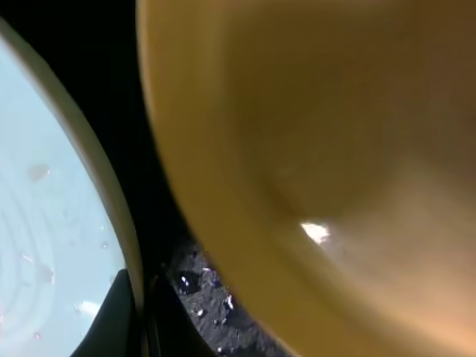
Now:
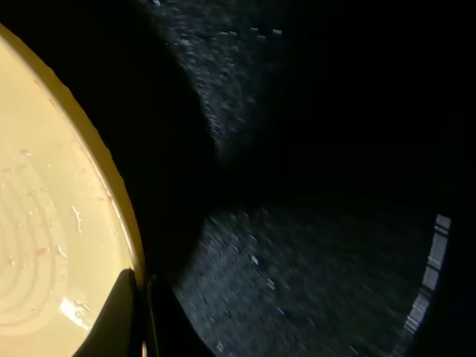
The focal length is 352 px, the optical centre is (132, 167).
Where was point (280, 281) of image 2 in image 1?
moved
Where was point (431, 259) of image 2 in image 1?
out of view
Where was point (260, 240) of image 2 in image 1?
moved
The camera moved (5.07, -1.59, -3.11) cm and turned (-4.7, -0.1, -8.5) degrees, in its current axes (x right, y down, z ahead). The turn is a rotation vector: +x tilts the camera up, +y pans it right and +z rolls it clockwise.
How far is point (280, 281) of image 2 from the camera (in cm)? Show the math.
In image 1: it moved, so can't triangulate
Depth ≈ 10.5 cm
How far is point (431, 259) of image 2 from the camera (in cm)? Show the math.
In image 1: out of view, so can't triangulate
Depth ≈ 8.8 cm
